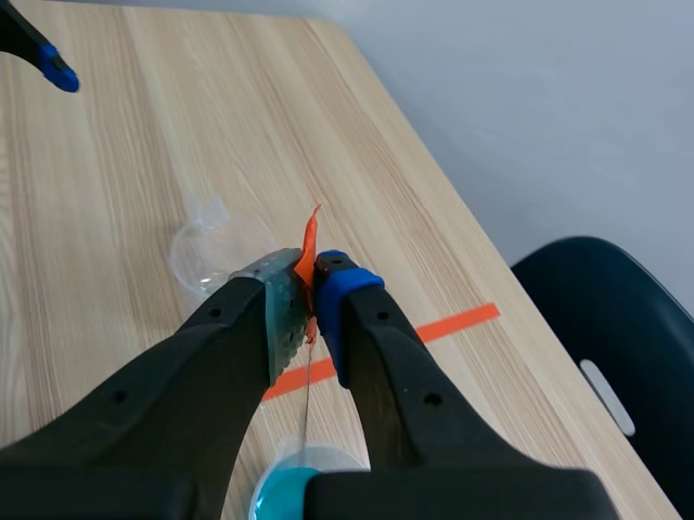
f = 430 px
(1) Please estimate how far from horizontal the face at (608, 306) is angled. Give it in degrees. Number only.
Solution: 65
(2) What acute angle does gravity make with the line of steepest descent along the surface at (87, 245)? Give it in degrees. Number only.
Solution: 90
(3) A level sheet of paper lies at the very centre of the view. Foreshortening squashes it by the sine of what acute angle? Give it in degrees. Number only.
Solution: 52
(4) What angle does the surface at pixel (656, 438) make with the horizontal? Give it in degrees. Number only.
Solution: 77
